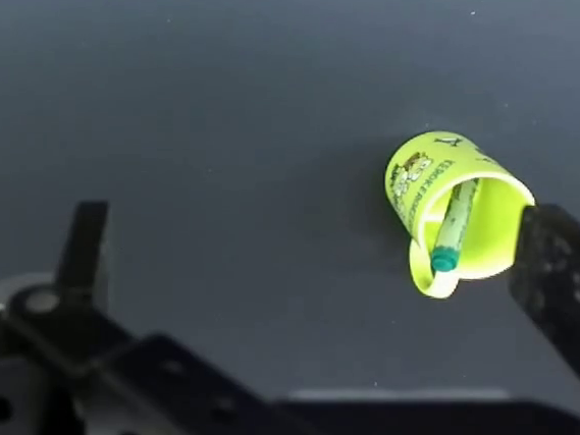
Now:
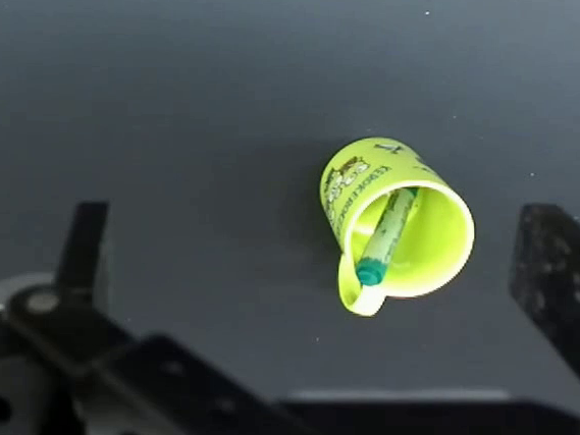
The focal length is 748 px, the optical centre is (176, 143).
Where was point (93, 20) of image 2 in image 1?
[164, 51]
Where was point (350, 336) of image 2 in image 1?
[424, 317]
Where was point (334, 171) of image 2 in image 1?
[399, 167]
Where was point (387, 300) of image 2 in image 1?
[460, 282]
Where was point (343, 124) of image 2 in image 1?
[402, 122]
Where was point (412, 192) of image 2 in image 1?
[475, 181]
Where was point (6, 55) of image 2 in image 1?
[87, 90]
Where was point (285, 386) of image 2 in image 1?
[367, 368]
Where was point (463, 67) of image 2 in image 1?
[511, 59]
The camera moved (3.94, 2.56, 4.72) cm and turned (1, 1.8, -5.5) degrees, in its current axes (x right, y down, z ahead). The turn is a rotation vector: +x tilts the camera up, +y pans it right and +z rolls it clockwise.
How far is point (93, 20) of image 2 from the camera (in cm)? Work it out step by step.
Same point in image 1: (164, 51)
Lens distortion: small
Corrected for the turn = (164, 51) rotated by (-1, -1.8, 5.5) degrees = (149, 62)
Shift in x = 149 - 93 = 56 px
Pixels from centre = 149 - 176 = -27 px
Depth = (focal length × move right - pixels from centre × move ahead) / shift = (748 × 3.94 - (-27) × 4.72) / 56 = (2947.12 - (-127.44)) / 56 = 3074.56 / 56 = 54.9 cm
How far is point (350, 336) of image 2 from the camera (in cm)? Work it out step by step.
Same point in image 1: (424, 317)
Lens distortion: small
Corrected for the turn = (424, 317) rotated by (-1, -1.8, 5.5) degrees = (381, 351)
Shift in x = 381 - 350 = 31 px
Pixels from centre = 381 - 176 = 205 px
Depth = (focal length × move right - pixels from centre × move ahead) / shift = (748 × 3.94 - 205 × 4.72) / 31 = (2947.12 - 967.6) / 31 = 1979.52 / 31 = 63.9 cm
